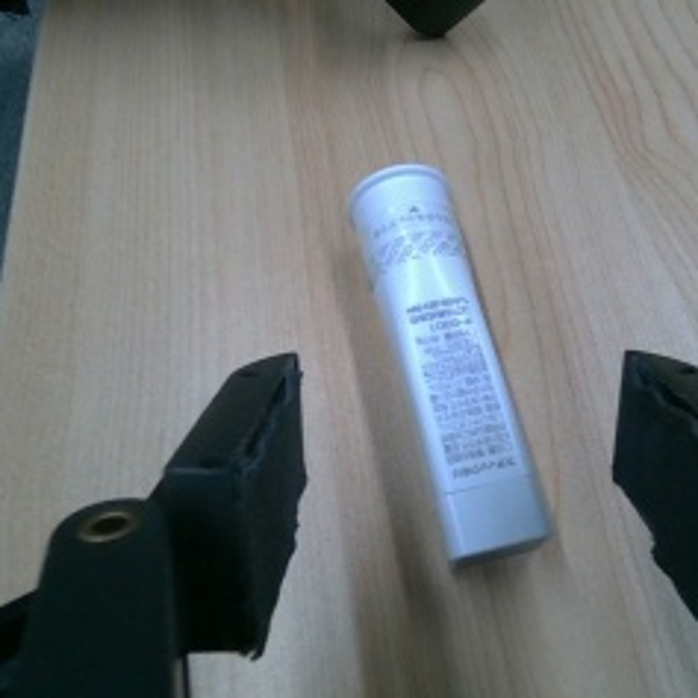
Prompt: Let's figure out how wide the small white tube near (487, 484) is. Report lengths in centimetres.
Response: 1.9

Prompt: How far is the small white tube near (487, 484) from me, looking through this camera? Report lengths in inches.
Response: 4.7

